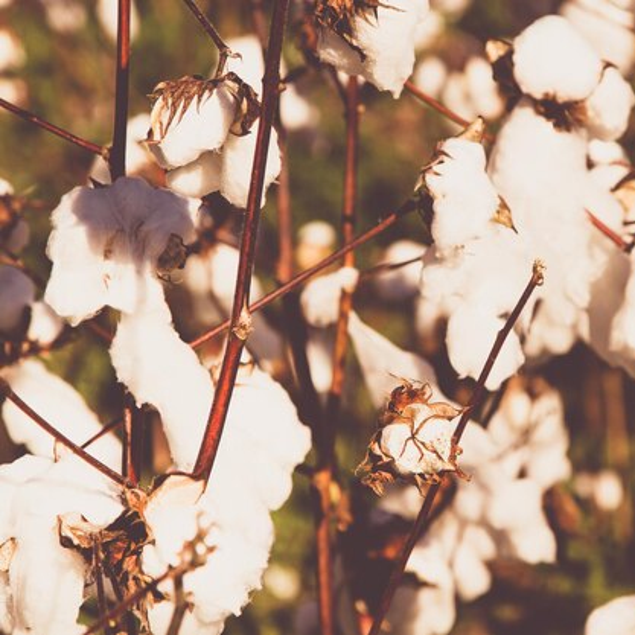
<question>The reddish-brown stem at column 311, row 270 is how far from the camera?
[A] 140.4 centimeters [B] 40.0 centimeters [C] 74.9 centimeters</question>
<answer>[C] 74.9 centimeters</answer>
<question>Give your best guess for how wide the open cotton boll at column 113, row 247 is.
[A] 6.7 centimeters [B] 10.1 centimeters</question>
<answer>[A] 6.7 centimeters</answer>
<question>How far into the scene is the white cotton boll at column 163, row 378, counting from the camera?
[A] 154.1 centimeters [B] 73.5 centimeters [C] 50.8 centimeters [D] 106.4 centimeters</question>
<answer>[B] 73.5 centimeters</answer>
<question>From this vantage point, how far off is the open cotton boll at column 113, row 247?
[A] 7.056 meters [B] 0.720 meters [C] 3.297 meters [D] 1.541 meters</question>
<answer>[B] 0.720 meters</answer>
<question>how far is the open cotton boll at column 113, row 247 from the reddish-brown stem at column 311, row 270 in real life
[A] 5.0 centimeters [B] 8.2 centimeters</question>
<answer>[B] 8.2 centimeters</answer>
